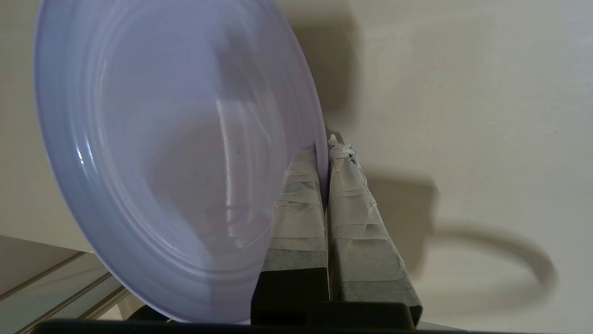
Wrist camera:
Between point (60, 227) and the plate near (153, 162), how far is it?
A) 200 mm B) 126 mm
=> B
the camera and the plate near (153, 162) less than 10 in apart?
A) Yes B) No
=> A
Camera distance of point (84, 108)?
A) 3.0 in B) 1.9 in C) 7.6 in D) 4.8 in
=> C
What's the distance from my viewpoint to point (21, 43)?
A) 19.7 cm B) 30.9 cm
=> A
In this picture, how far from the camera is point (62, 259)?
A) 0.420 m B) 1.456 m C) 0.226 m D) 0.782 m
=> B
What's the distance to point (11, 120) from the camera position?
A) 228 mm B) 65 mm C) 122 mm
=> A
